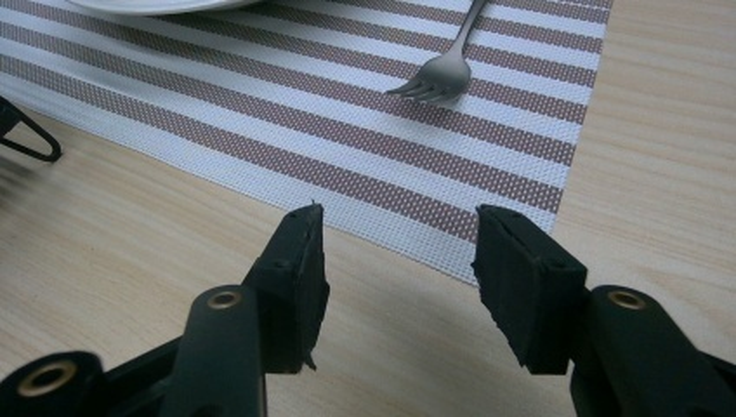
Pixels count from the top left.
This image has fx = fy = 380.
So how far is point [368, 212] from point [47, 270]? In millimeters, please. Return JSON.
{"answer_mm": 129}

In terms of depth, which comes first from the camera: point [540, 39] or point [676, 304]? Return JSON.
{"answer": "point [676, 304]"}

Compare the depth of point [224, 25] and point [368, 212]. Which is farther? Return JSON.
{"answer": "point [224, 25]"}

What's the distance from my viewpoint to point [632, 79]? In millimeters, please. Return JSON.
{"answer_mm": 166}

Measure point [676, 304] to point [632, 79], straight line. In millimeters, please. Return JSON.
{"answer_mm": 101}

